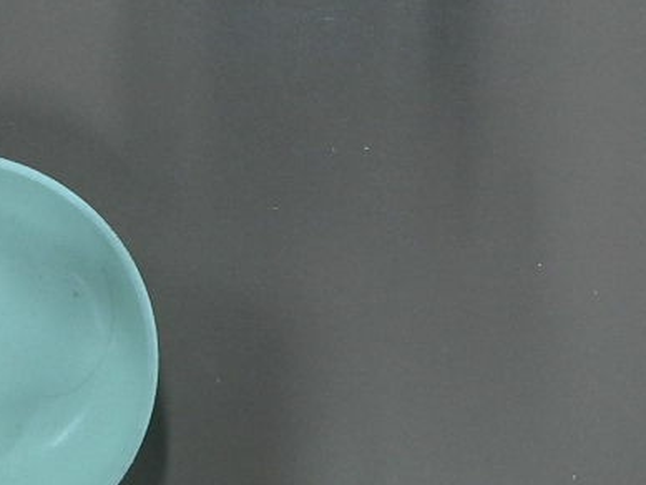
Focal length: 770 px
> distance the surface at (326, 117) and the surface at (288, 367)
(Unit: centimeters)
10.0 cm
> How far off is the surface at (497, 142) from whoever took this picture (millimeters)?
307 mm
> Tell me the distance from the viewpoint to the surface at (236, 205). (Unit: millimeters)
304 mm
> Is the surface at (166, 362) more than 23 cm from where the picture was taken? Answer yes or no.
Yes
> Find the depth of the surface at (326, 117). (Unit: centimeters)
30.6 cm
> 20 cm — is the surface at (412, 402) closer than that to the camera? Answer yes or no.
No
